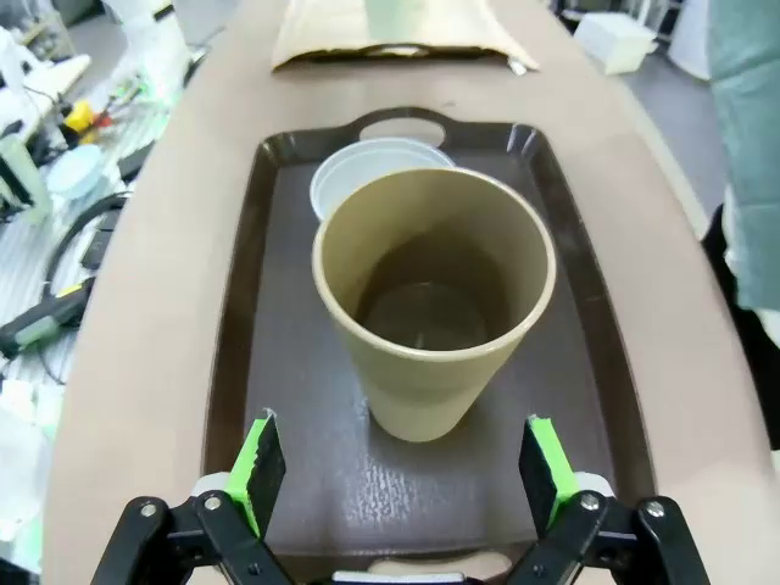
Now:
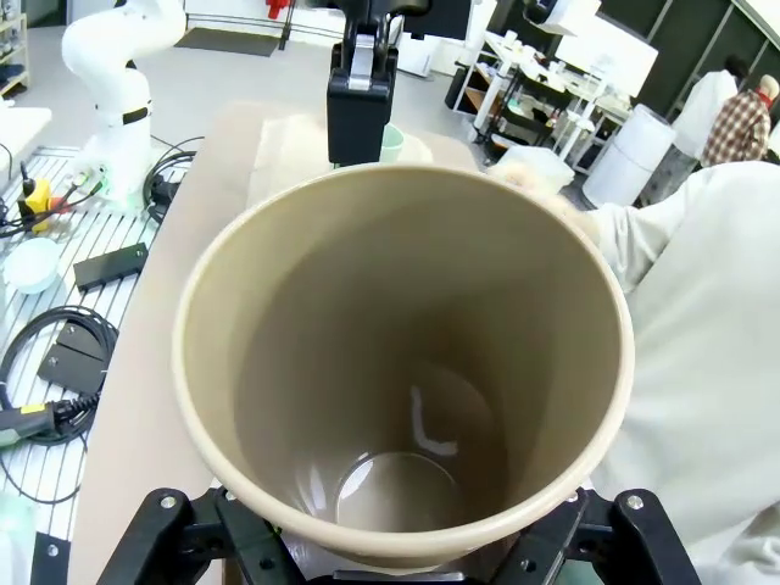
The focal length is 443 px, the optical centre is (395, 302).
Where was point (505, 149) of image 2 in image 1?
[577, 21]
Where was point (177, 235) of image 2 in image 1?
[203, 86]
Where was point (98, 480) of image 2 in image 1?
[99, 317]
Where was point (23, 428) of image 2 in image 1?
[59, 313]
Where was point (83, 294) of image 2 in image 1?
[127, 183]
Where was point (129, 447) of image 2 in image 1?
[135, 275]
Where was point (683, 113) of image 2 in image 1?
out of view
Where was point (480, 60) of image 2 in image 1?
out of view
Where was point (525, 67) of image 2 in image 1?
out of view
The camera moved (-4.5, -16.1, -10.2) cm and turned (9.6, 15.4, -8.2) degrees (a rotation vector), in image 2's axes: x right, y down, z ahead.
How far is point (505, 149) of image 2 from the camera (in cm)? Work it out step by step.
Same point in image 1: (577, 21)
Lens distortion: too large to triangulate
Estimated depth ≈ 299.2 cm
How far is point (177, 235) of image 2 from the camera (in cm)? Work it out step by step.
Same point in image 1: (203, 86)
Lens distortion: too large to triangulate
Estimated depth ≈ 58.7 cm
